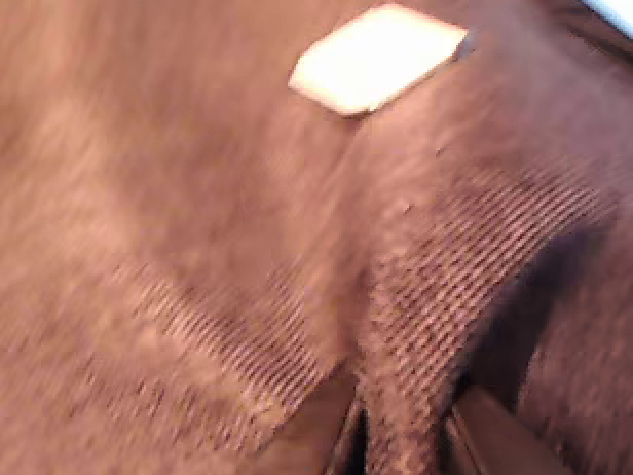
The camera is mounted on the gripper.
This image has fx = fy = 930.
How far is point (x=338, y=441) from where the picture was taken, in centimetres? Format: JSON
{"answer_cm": 10.5}
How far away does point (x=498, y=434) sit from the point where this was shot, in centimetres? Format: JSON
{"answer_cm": 10.5}
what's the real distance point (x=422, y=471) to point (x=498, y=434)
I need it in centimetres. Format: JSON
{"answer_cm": 1.0}
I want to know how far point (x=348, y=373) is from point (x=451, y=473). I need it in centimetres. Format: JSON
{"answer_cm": 2.2}
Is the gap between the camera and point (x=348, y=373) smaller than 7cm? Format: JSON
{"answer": false}
